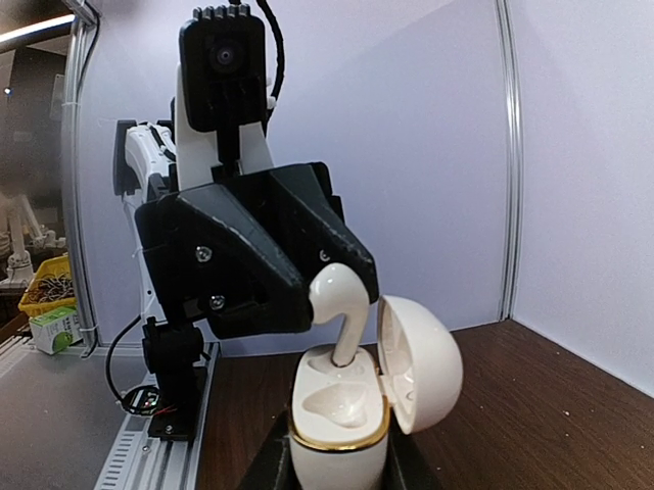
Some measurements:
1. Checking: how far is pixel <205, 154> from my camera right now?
The distance from the camera to pixel <205, 154> is 0.15m.
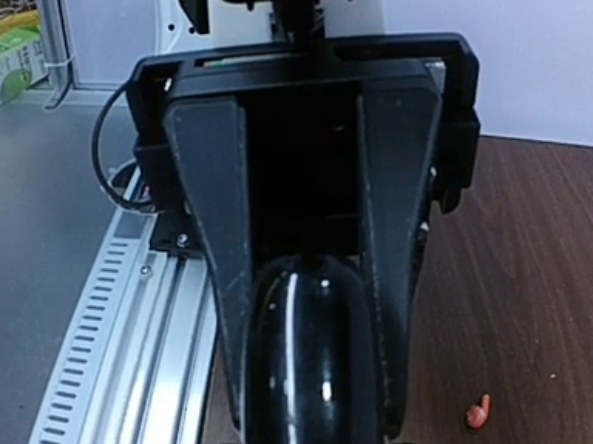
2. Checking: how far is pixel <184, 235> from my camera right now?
The distance from the camera to pixel <184, 235> is 0.49m.
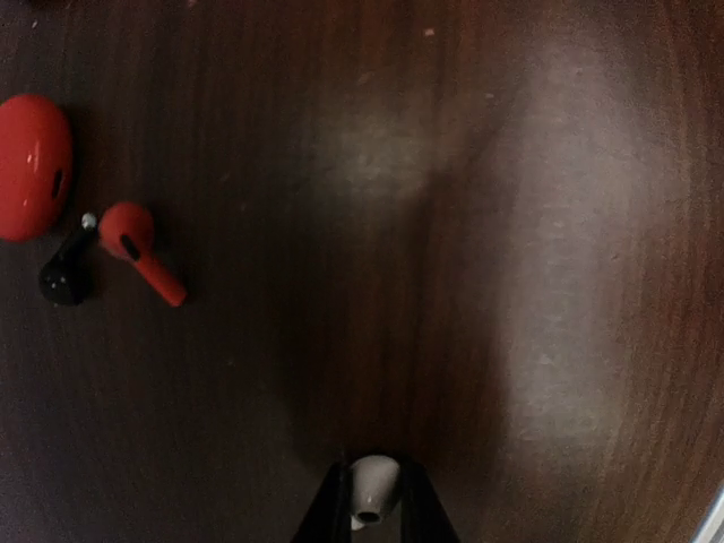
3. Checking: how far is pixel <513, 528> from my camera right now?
The distance from the camera to pixel <513, 528> is 0.10m.
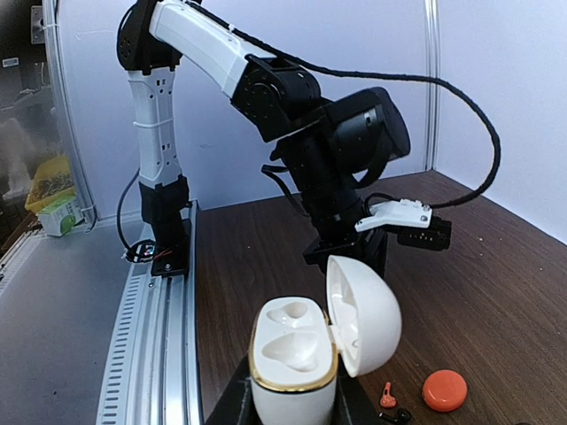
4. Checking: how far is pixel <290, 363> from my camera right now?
The distance from the camera to pixel <290, 363> is 0.07m.
